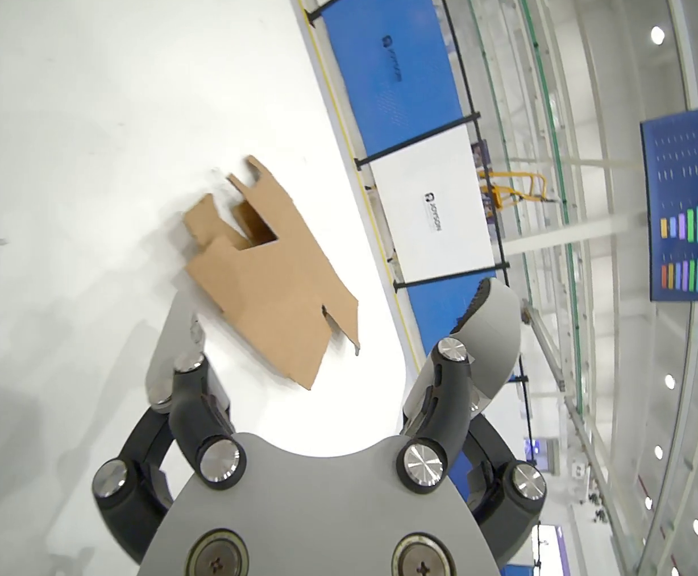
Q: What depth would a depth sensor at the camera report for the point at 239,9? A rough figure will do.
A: 28 cm
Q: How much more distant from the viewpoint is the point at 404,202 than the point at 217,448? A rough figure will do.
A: 279 cm
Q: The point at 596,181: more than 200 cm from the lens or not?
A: yes
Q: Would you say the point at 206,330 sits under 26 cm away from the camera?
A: yes
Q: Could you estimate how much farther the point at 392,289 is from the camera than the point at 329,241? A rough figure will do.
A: 266 cm
